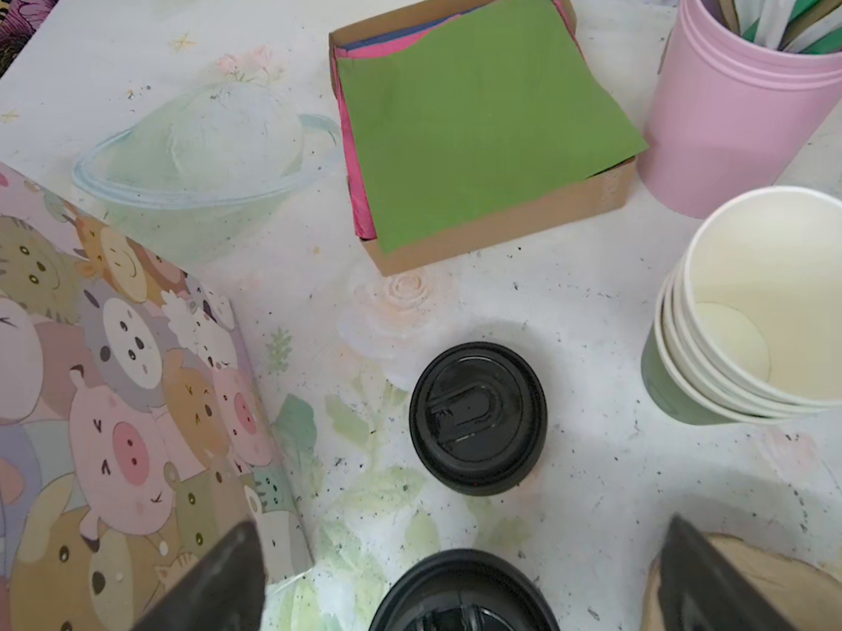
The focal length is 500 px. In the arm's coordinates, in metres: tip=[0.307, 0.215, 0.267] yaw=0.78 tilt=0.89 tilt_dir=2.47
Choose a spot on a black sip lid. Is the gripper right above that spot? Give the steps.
Black sip lid: pixel (477, 399)
Where the gripper would land: (511, 514)
Error right in the image: about -0.016 m
Error up in the image: about 0.062 m
Image right, in the arm's axes = (cos(yaw), sin(yaw)) = (cos(0.78), sin(0.78)) = (0.711, 0.703)
Image up, in the arm's axes = (-sin(yaw), cos(yaw)) = (-0.703, 0.711)
Move = error right * image right + error up * image up = -0.016 * (0.711, 0.703) + 0.062 * (-0.703, 0.711) = (-0.055, 0.033) m
Goal = tip + move = (0.307, 0.215) + (-0.055, 0.033) = (0.252, 0.248) m
Distance to move = sqrt((-0.055)^2 + 0.033^2) = 0.064 m
Lined up (within 0.02 m)? 0.064 >= 0.02, so no
